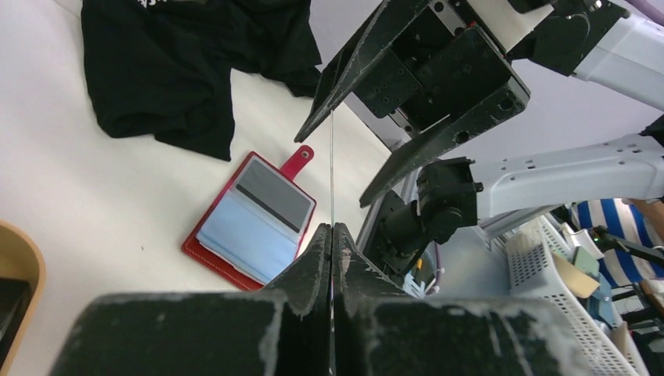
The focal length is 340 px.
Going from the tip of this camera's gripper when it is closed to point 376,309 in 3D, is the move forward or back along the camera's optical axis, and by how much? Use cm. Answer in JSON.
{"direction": "back", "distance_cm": 11.7}

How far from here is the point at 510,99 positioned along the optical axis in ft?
0.676

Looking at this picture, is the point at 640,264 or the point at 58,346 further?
the point at 640,264

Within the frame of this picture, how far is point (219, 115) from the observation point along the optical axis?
1.257 ft

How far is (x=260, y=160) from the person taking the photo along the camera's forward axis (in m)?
0.395

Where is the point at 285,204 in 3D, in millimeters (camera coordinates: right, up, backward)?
(-59, -18, -384)

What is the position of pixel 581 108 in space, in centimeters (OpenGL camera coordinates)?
(44.6, 14.7, -61.3)

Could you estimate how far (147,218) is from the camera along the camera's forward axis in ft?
0.922

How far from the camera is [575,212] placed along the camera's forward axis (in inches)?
54.66

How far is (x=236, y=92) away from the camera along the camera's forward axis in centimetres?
44.8

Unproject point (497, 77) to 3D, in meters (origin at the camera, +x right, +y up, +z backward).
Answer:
(0.101, 0.070, -0.212)

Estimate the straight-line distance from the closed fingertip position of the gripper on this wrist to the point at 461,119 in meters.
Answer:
0.125

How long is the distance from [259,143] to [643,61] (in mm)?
383

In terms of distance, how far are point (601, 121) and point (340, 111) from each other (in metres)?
0.479

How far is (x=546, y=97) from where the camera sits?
2.035 ft

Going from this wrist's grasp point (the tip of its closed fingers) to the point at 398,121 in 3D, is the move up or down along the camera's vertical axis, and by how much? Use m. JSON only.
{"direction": "up", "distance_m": 0.073}

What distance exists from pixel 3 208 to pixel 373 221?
38.7cm

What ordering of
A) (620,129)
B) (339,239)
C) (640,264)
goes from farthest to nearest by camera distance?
(640,264) → (620,129) → (339,239)

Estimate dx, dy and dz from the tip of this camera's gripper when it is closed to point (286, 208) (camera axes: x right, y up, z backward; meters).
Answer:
(-0.055, -0.004, -0.233)

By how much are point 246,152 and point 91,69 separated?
0.539 feet

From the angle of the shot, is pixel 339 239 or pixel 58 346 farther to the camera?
pixel 58 346

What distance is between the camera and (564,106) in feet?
2.030

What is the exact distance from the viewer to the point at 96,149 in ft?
0.927

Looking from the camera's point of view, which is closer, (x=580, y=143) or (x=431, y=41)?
(x=431, y=41)

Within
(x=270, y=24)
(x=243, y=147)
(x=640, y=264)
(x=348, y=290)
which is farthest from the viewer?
(x=640, y=264)

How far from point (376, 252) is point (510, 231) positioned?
51.7cm

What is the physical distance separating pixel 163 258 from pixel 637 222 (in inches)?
63.12
